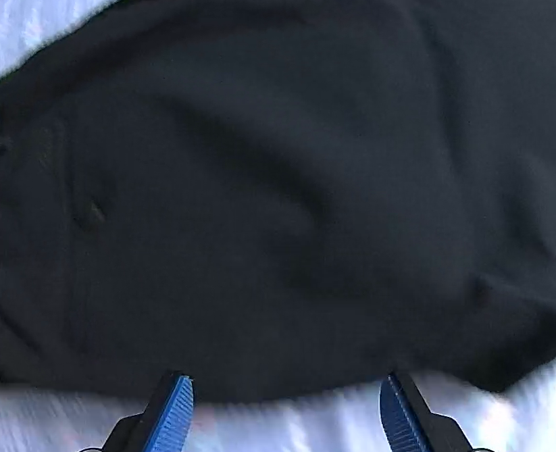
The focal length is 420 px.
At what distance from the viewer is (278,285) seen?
0.19m

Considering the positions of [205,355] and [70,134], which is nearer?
[205,355]

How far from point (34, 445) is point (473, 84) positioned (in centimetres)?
35.7

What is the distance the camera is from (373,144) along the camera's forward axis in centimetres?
20.2

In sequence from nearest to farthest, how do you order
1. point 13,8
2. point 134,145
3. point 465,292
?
point 465,292 < point 134,145 < point 13,8

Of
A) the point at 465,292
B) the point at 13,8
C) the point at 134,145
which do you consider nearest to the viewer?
the point at 465,292

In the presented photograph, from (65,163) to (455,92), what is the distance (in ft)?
0.75

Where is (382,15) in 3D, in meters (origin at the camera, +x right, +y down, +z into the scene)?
(0.062, -0.129, 0.223)

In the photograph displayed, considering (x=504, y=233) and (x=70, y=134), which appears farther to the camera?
(x=70, y=134)

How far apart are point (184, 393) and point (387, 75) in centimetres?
18.8

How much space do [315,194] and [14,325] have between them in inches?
7.54

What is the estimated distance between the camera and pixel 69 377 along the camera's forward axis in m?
0.19

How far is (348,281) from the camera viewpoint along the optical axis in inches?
7.34

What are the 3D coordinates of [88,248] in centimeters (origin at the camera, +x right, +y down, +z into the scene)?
(-10.4, 1.1, 21.1)

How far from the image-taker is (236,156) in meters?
0.21

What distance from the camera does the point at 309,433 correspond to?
0.612ft

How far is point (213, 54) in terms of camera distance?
23.0cm

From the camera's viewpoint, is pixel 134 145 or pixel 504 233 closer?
pixel 504 233

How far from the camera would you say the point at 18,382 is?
19.7 cm

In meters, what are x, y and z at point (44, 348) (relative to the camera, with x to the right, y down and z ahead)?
(-0.133, 0.067, 0.200)

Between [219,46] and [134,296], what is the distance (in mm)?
151

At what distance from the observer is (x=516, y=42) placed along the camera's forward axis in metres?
0.21

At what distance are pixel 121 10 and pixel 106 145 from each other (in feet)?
0.34
